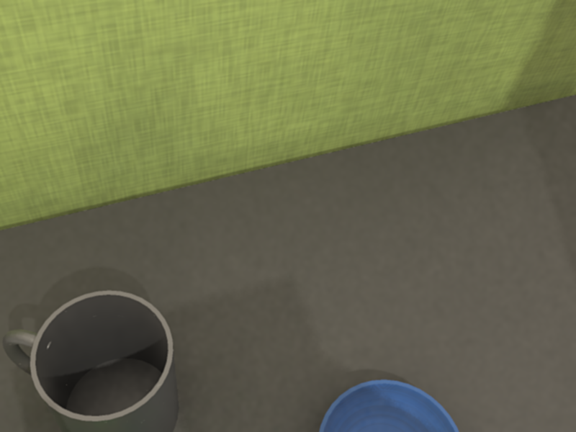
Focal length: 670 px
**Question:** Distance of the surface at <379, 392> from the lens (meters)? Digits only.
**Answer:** 0.524

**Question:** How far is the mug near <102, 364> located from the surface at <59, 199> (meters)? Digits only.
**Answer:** 0.193

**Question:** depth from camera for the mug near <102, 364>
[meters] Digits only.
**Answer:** 0.533

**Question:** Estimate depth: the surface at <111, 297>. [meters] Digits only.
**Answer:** 0.451

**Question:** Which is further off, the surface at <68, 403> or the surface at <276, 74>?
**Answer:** surface at <276, 74>

